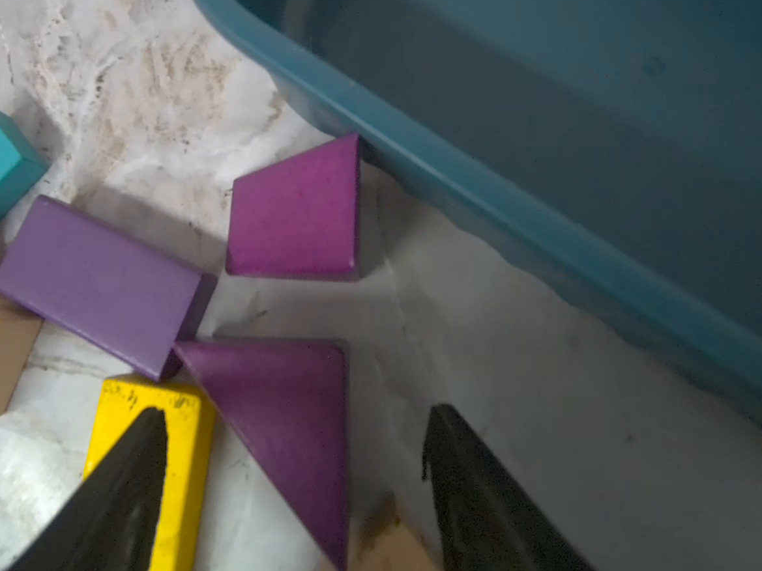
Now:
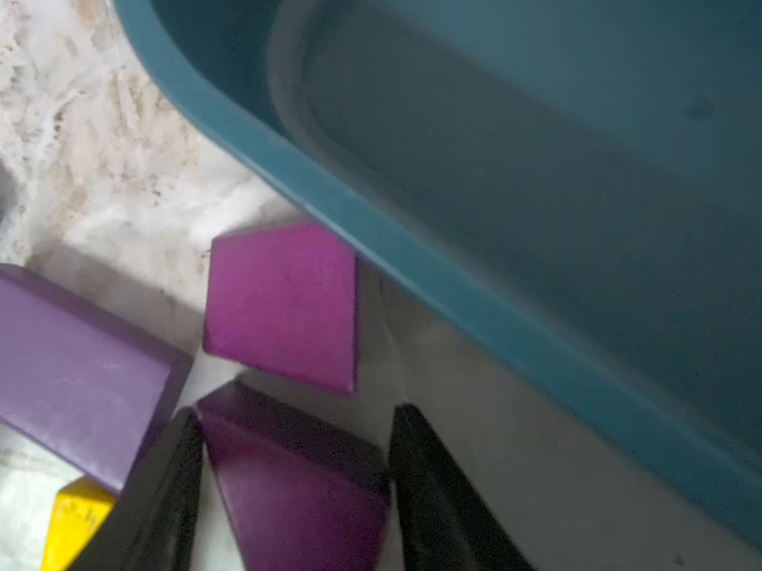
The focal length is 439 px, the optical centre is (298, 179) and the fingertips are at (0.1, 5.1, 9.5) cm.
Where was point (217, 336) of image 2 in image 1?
[238, 255]
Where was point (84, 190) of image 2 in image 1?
[122, 140]
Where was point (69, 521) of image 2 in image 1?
[114, 400]
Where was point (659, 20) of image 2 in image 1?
out of view
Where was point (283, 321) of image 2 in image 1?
[295, 227]
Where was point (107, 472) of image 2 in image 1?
[145, 363]
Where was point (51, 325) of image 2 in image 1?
[98, 244]
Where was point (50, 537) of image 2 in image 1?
[98, 414]
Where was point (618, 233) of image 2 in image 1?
[582, 167]
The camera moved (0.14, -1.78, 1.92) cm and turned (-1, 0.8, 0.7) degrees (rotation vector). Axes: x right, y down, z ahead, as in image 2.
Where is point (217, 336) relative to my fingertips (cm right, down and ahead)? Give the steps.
In image 1: (238, 255)
Lens distortion: small
With the camera's turn undone = (238, 255) rotated by (1, -0.8, -0.7) degrees = (233, 248)
Parallax in y = 248 - 336 = -88 px
Pixels from centre = 248 - 179 = 69 px
Depth = (focal length × move down - pixels from centre × move ahead) / parallax = (439 × (-1.78) - 69 × 1.92) / (-88) = (-781.42 - 132.48) / (-88) = -913.9 / (-88) = 10.4 cm
Right of the camera ≈ -1.9 cm
Down from the camera ≈ 3.5 cm
Offset = (right, down, depth) - fingertips = (-1.9, 3.5, 10.4) - (0.1, 5.1, 9.5) = (-2.0, -1.6, 0.9) cm
Between the fingers? maybe
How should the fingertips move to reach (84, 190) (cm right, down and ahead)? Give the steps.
In image 1: (122, 140)
Lens distortion: small
With the camera's turn undone = (122, 140) rotated by (1, -0.8, -0.7) degrees = (114, 134)
Parallax in y = 134 - 190 = -56 px
Pixels from centre = 134 - 179 = -45 px
Depth = (focal length × move down - pixels from centre × move ahead) / parallax = (439 × (-1.78) - (-45) × 1.92) / (-56) = (-781.42 - (-86.4)) / (-56) = -695.02 / (-56) = 12.4 cm
Right of the camera = (x - centre x) × depth / focal length = (84 - 298) × 12.4 / 439 = -6.0 cm
Down from the camera = (y - centre y) × depth / focal length = (190 - 179) × 12.4 / 439 = 0.3 cm
Offset = (right, down, depth) - fingertips = (-6.0, 0.3, 12.4) - (0.1, 5.1, 9.5) = (-6.1, -4.8, 2.9) cm
Between the fingers? no
